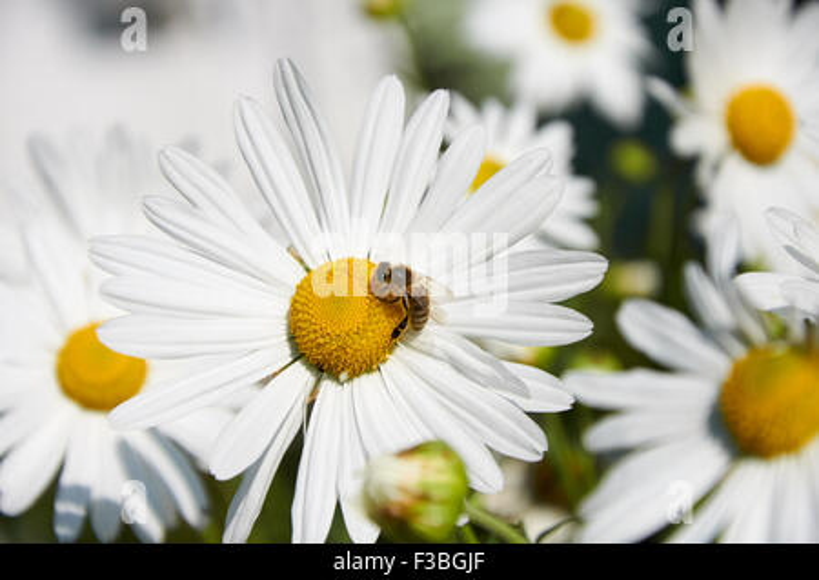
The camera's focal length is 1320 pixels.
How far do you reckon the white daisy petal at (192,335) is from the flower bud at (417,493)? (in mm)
roughly 49 mm
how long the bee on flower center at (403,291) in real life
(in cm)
Around 1.3 cm long.
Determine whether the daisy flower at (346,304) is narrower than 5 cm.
no
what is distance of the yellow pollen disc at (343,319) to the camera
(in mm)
The depth is 222 mm.
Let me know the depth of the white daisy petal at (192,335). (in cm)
It's 22.0 cm away.
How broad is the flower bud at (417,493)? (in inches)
Just about 0.6 in.
